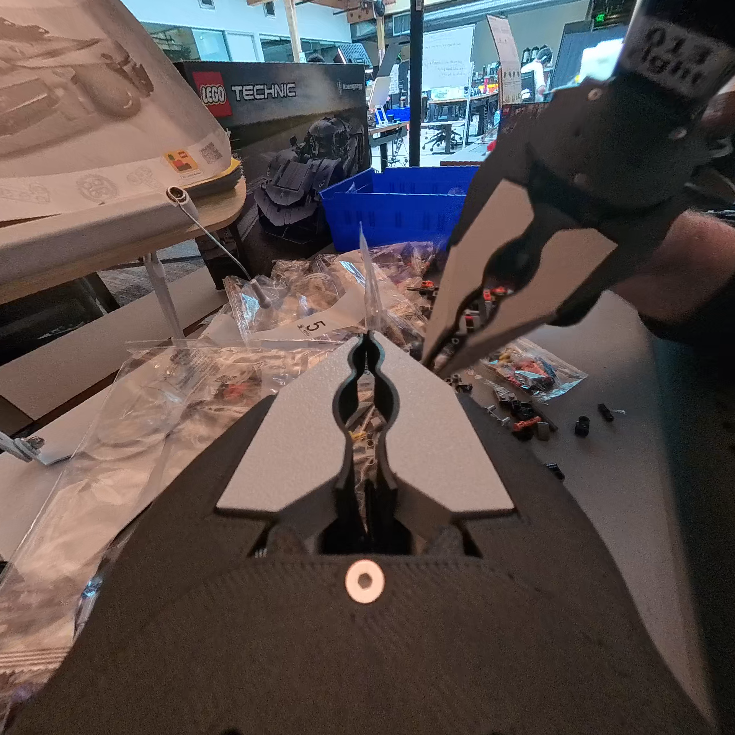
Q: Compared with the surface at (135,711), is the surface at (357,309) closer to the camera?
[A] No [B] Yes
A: [A] No
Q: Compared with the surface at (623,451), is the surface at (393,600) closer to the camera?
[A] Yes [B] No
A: [A] Yes
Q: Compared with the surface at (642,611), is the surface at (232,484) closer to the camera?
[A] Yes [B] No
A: [A] Yes
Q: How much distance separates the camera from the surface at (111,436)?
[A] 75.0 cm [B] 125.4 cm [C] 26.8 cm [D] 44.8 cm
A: [C] 26.8 cm
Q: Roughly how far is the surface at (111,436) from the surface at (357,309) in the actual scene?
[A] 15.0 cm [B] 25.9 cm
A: [B] 25.9 cm
